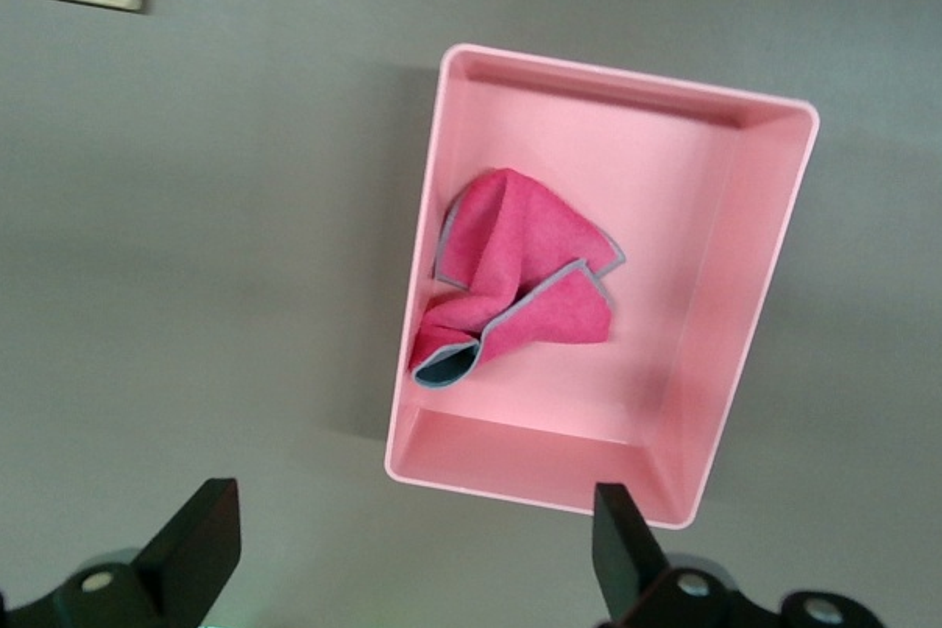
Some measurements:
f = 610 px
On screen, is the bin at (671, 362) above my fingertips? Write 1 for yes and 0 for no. 1
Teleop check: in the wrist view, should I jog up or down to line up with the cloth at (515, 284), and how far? 1.5 cm up
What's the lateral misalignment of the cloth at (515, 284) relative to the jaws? 5.7 cm right
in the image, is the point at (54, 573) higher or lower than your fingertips lower
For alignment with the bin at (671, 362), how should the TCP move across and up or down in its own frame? 19.8 cm right, 5.8 cm down
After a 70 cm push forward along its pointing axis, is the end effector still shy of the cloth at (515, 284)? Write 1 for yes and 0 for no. 0
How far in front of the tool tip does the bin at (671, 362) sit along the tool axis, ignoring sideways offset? 36.0 cm
